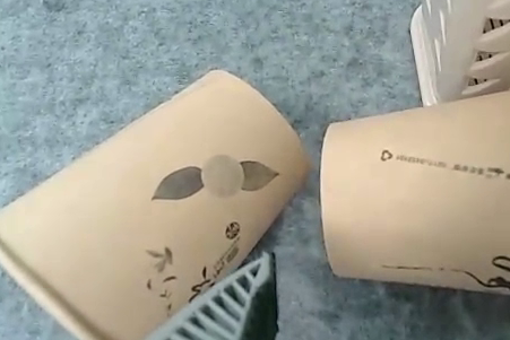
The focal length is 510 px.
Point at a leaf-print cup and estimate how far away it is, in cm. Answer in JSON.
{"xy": [141, 236], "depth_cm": 13.5}
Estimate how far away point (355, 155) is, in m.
0.140
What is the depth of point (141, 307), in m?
0.132
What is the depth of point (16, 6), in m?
0.235
